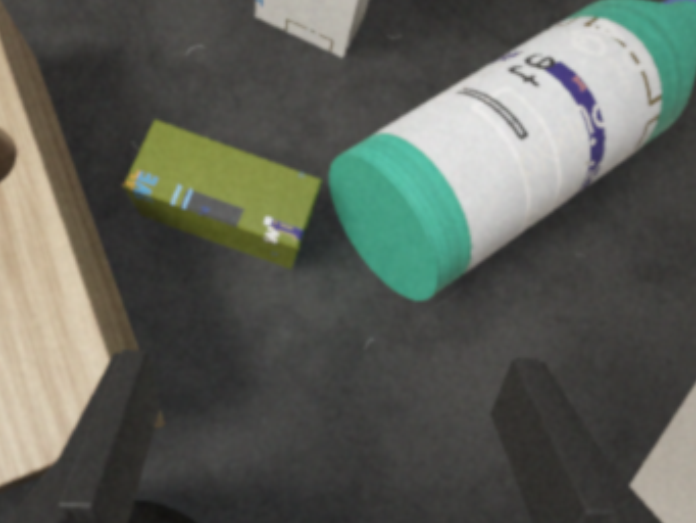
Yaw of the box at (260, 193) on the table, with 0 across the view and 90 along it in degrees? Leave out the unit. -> 17
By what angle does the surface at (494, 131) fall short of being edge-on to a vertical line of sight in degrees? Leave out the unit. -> 87
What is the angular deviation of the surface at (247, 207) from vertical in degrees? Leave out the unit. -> 90
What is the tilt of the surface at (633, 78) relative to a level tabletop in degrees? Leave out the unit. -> 18
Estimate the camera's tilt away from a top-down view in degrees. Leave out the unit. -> 20
